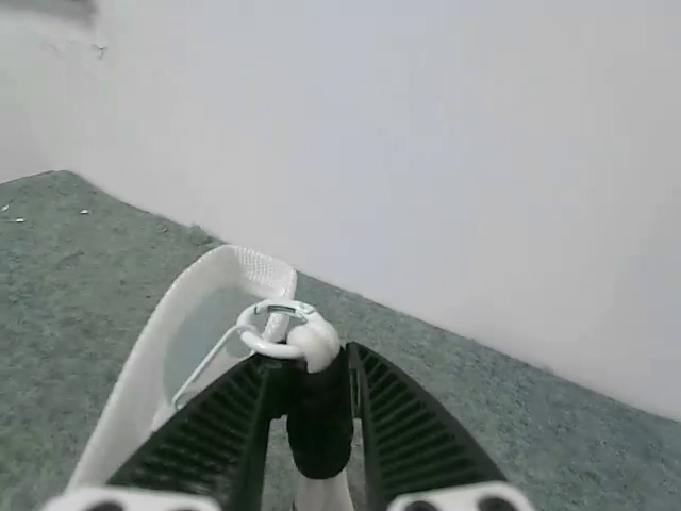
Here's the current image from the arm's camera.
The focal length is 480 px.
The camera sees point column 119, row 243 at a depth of 56 cm.
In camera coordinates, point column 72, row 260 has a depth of 53 cm.
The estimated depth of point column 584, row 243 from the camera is 41 cm.
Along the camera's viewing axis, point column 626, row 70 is 34 cm out.
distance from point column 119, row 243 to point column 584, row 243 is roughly 49 cm
